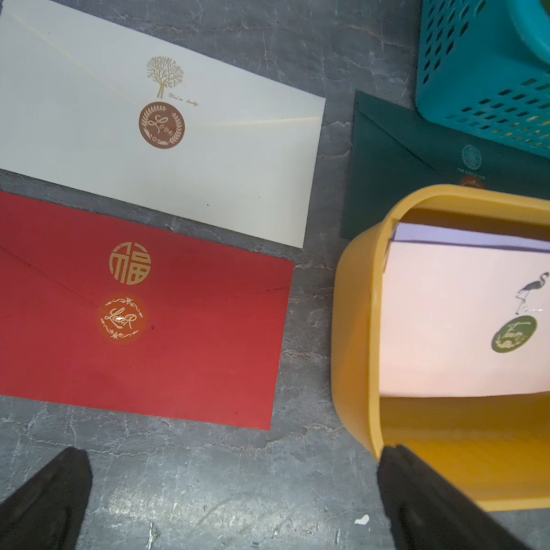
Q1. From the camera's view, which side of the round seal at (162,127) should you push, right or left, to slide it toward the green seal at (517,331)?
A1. left

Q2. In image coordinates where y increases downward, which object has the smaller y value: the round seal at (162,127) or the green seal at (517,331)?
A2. the round seal

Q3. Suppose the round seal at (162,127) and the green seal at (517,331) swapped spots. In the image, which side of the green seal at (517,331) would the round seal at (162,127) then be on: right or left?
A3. right

